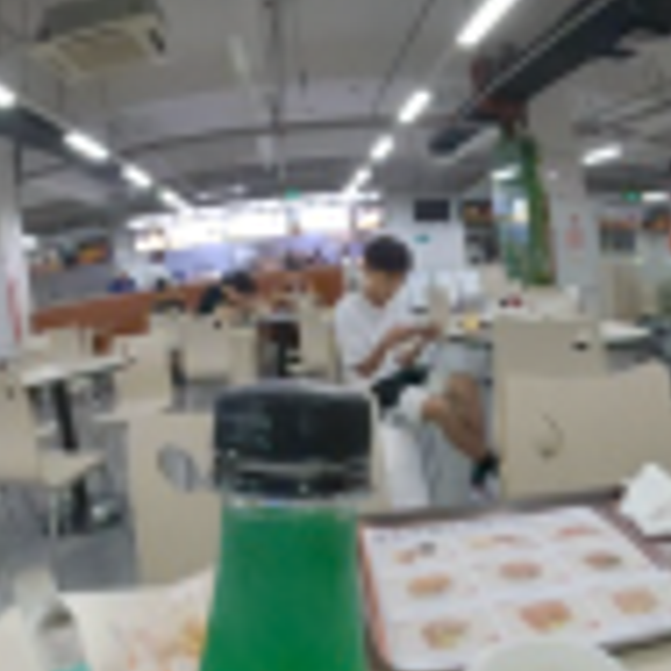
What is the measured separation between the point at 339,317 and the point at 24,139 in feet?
13.559

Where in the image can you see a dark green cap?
(289, 431)

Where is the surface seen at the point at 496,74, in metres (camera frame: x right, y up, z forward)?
(1.709, 2.872, 6.088)

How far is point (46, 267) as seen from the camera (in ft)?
22.992

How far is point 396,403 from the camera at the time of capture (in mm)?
2538

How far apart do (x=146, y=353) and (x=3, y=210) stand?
4471 mm

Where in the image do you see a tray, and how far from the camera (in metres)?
[567,588], 0.478 metres

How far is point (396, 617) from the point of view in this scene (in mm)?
462

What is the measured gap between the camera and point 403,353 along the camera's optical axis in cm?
251.0

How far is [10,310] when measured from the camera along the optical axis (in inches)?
248.06

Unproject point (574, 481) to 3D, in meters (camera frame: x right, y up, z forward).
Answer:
(0.340, -0.189, 0.819)

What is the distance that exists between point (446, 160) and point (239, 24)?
3372mm

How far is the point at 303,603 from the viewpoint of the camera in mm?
85

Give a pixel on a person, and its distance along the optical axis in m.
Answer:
(381, 303), 2.568 m

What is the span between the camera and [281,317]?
164.48 inches

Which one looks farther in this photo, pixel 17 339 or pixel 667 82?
pixel 17 339

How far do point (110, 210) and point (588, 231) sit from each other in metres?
5.523

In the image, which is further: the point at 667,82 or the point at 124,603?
the point at 667,82

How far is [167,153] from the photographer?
7324mm
